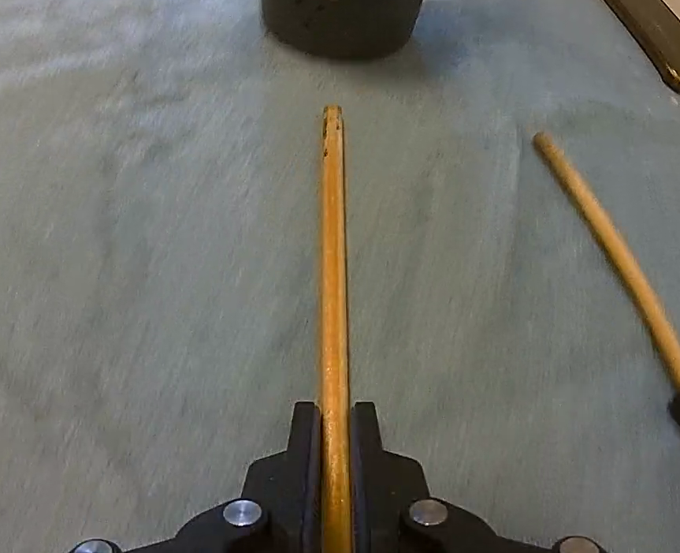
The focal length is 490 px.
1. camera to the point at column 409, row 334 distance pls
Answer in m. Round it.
0.15
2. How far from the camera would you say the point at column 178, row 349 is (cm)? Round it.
13
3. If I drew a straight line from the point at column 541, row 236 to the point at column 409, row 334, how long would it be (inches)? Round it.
3
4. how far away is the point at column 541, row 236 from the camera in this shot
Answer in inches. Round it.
7
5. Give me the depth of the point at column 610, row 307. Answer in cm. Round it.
16
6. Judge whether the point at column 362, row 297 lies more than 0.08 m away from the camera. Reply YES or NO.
YES
